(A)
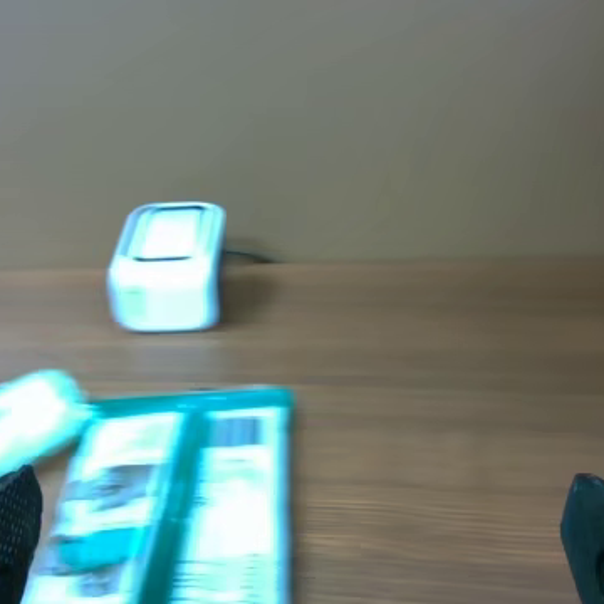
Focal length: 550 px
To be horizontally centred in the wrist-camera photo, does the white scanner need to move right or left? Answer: Right
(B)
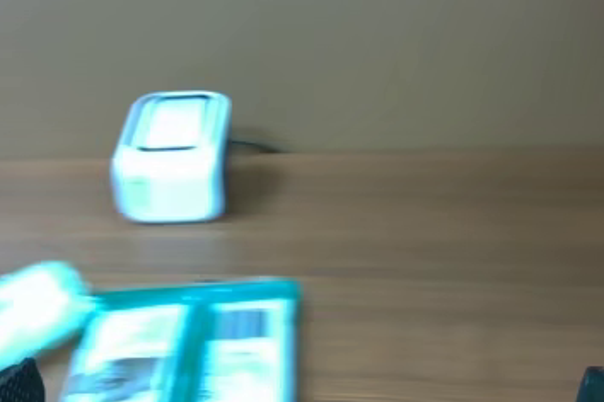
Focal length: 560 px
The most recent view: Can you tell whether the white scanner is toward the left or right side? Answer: Left
